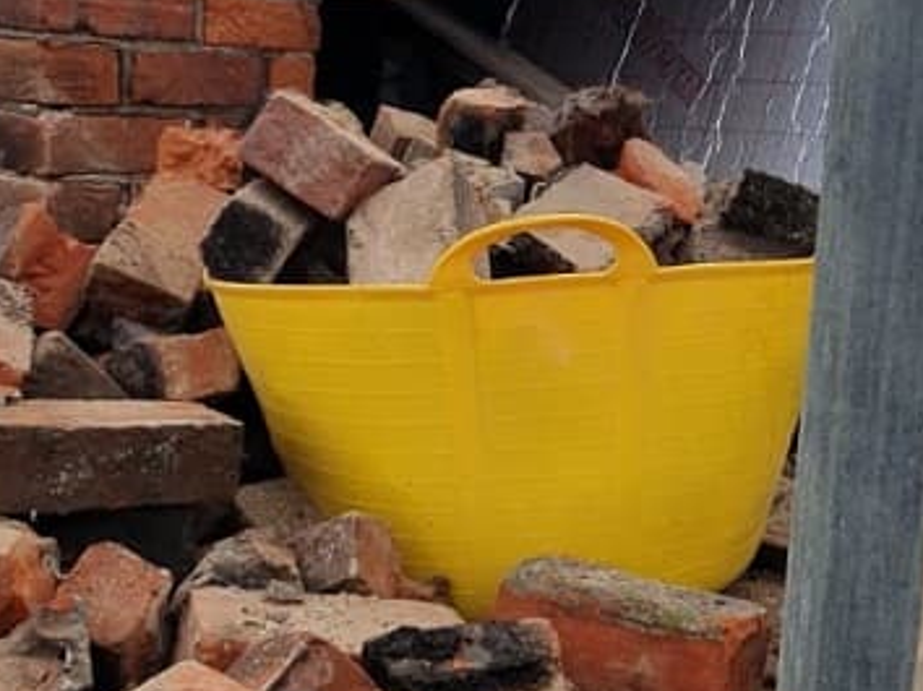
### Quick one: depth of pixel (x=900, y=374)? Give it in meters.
It's about 0.662 m away.

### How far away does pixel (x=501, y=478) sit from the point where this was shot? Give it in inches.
Looks like 47.4 in.

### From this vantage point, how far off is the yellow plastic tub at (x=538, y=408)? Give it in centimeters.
117.2 cm, roughly.

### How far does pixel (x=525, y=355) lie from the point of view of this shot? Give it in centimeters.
The depth is 115.3 cm.

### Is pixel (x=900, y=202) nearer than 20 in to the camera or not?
No.

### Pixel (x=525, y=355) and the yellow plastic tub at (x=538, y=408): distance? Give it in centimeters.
I'd say 4.2 cm.

